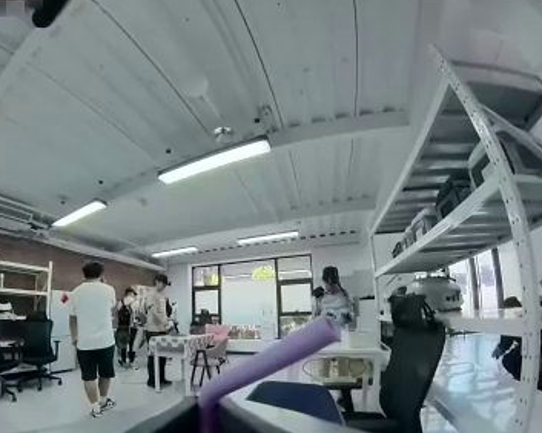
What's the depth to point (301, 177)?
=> Roughly 356 cm
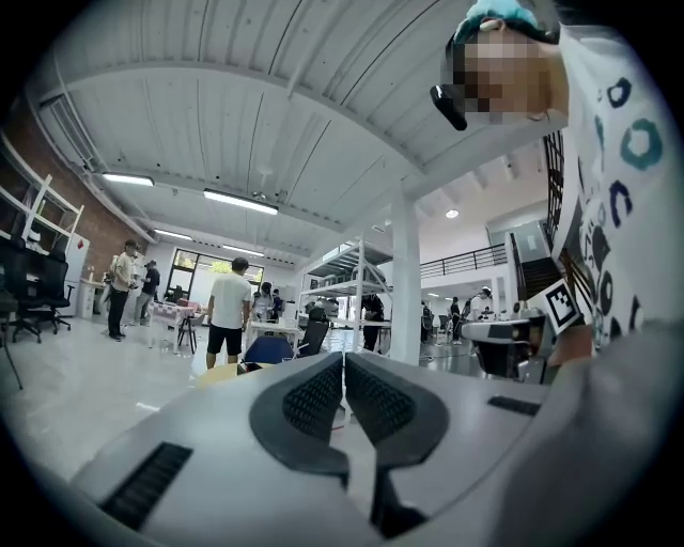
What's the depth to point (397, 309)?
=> Roughly 172 cm
